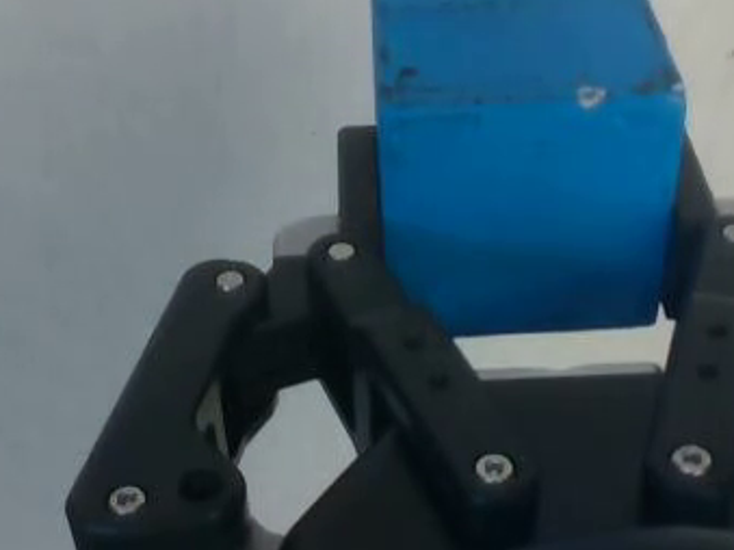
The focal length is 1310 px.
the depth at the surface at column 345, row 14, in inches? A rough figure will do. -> approx. 16 in
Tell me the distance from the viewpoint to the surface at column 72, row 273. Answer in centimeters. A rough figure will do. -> approx. 47 cm
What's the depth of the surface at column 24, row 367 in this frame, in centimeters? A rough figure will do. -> approx. 49 cm
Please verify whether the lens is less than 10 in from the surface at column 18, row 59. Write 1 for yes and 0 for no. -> 0
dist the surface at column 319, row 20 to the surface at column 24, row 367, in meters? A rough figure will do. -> approx. 0.18 m
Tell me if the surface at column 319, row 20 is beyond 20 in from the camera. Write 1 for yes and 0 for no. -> 0
